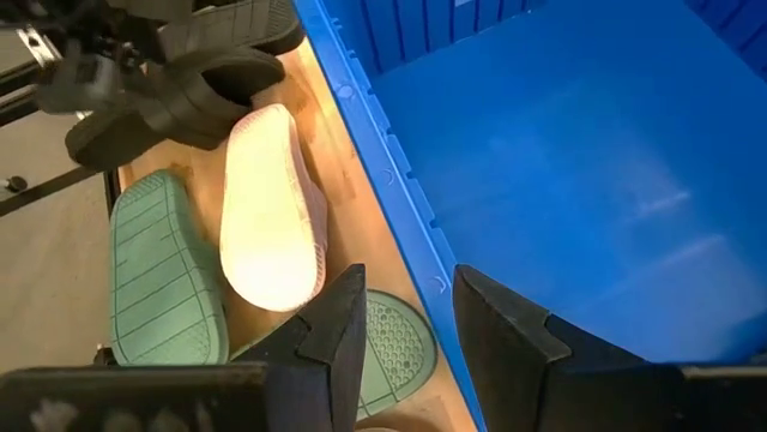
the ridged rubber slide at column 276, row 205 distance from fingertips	287 mm
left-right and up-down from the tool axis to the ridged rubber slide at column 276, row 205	112 mm to the left and 68 mm down
